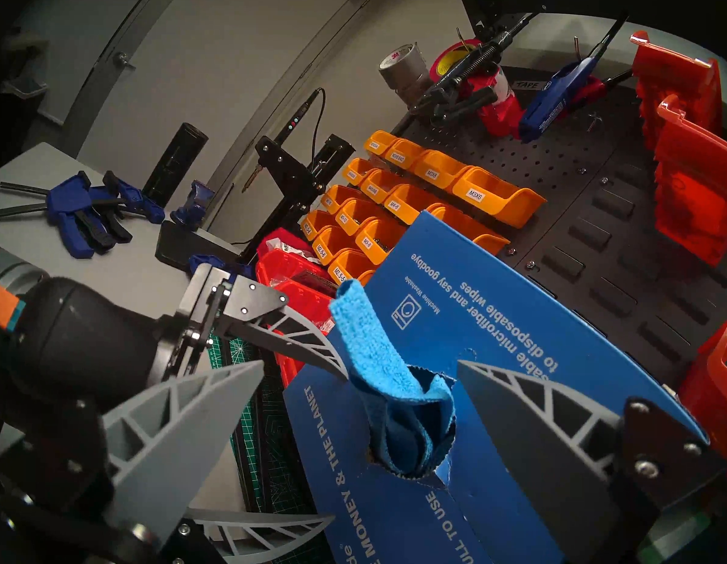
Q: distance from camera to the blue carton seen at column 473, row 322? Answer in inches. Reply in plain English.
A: Seen from the camera, the blue carton seen at column 473, row 322 lies at a depth of 5.5 in.
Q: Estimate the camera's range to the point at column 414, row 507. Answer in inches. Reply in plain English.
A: The estimated depth of the point at column 414, row 507 from the camera is 5.0 in.
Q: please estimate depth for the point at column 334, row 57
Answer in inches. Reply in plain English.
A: Relative to the camera, the point at column 334, row 57 sits at a depth of 68.1 in.
